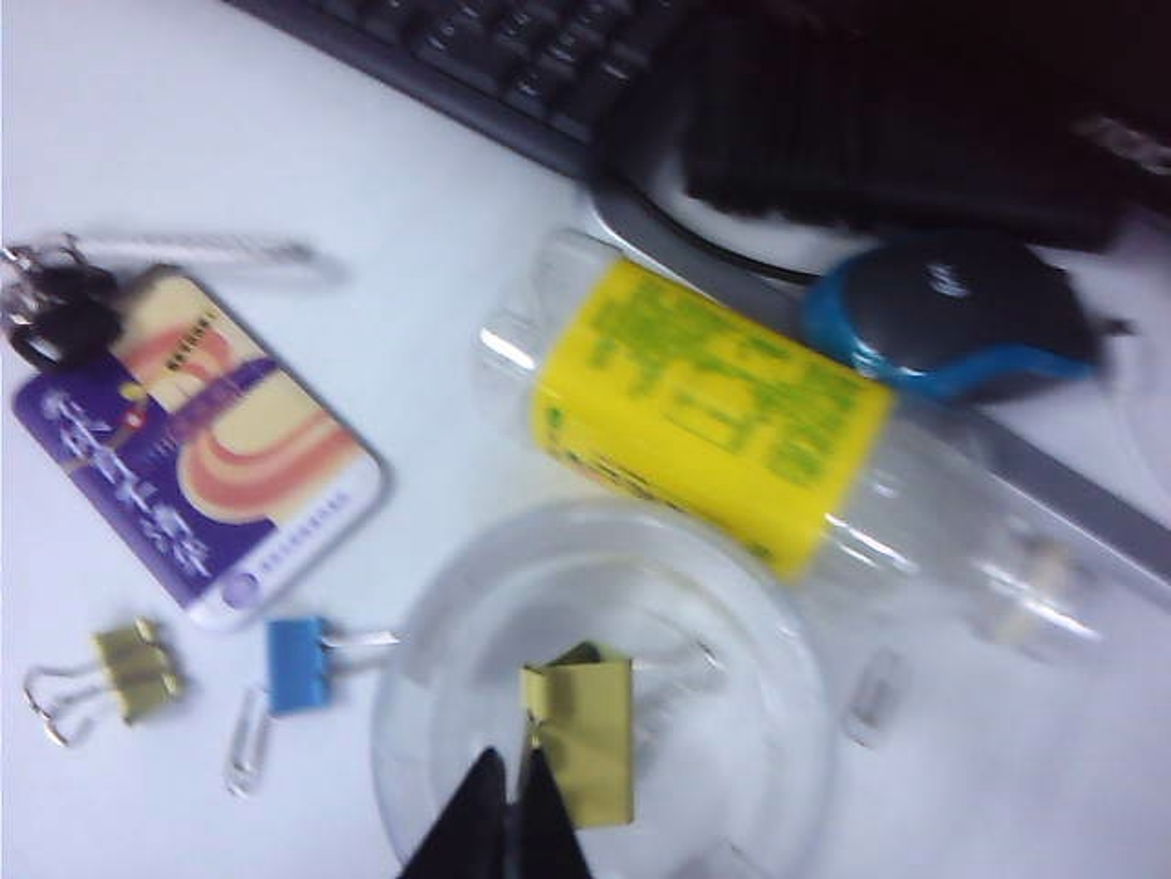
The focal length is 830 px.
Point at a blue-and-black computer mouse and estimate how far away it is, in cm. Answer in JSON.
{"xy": [952, 312], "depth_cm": 24.0}
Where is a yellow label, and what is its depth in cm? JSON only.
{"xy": [714, 412], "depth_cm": 21.1}
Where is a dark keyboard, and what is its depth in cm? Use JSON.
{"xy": [494, 55], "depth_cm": 29.5}
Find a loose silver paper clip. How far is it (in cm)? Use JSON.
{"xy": [246, 740], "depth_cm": 23.4}
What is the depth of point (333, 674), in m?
0.240
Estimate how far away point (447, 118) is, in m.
0.319
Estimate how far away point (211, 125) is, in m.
0.315
